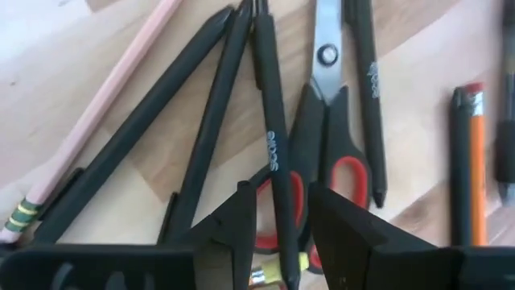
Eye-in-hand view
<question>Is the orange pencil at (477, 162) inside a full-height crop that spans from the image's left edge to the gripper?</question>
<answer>no</answer>
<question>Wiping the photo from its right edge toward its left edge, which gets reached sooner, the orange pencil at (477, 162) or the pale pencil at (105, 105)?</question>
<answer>the orange pencil</answer>
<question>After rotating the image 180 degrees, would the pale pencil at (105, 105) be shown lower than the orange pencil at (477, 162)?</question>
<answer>yes</answer>
